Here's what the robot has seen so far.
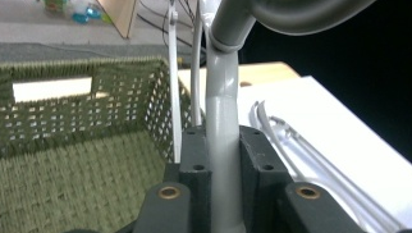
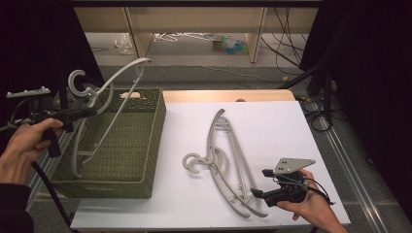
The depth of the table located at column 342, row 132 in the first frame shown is 0.648 m.
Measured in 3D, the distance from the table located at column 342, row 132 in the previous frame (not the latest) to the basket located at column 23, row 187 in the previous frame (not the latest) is 0.627 m.
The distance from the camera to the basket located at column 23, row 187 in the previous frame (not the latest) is 0.288 m.
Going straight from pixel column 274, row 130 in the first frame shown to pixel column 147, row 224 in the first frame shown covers 0.517 m.
